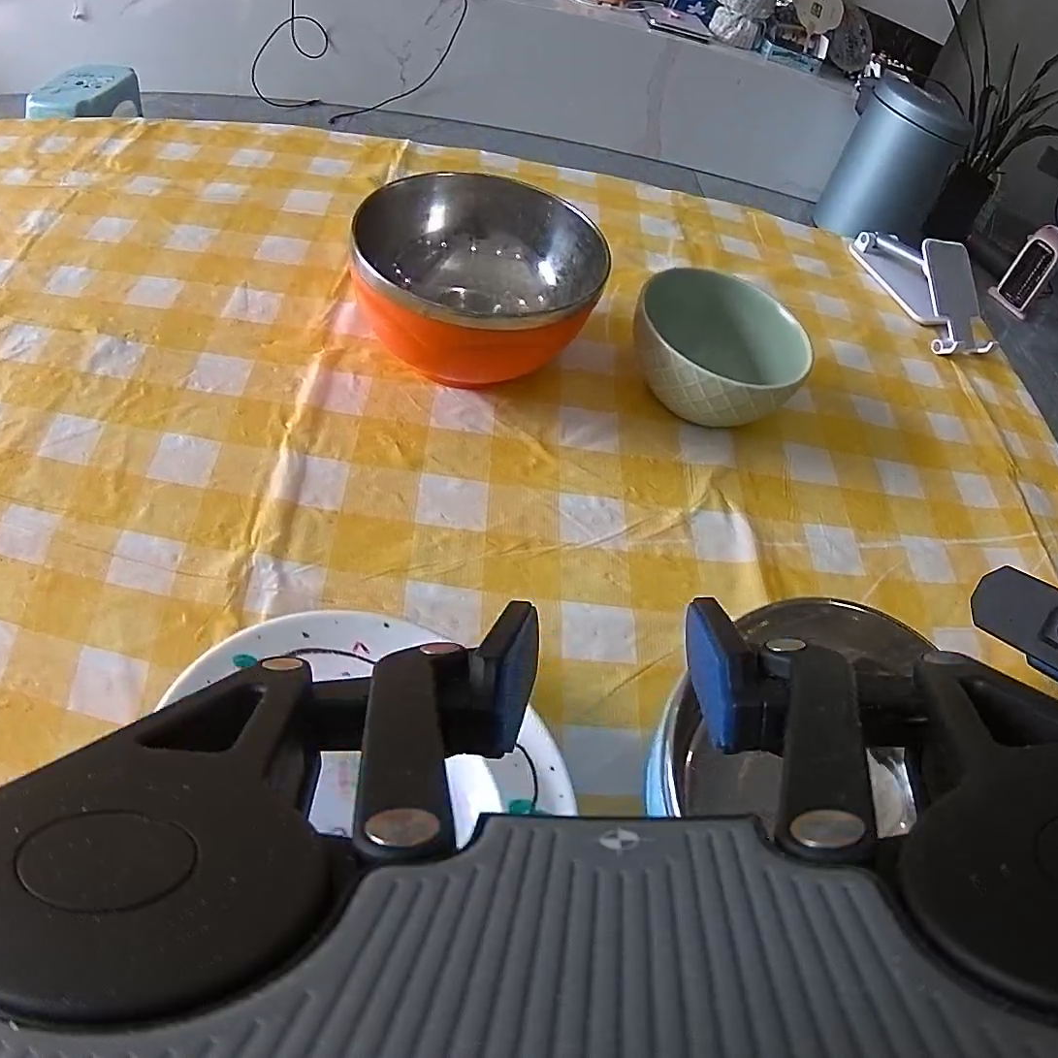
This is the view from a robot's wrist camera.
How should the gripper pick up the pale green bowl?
Grip it gently by the rim with one finger inside and one outside, and keep it level as it lifts.
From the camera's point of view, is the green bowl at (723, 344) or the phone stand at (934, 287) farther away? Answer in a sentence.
Between the green bowl at (723, 344) and the phone stand at (934, 287), the one that lies farther from the camera is the phone stand.
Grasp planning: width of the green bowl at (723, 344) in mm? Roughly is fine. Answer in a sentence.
A gripper closing on the green bowl at (723, 344) needs an opening of about 91 mm.
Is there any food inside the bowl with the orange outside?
No, it is empty.
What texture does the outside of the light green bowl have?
It has a raised criss-cross diamond pattern.
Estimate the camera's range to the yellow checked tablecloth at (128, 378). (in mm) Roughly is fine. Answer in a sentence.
From where the picture was taken, the yellow checked tablecloth at (128, 378) is about 288 mm away.
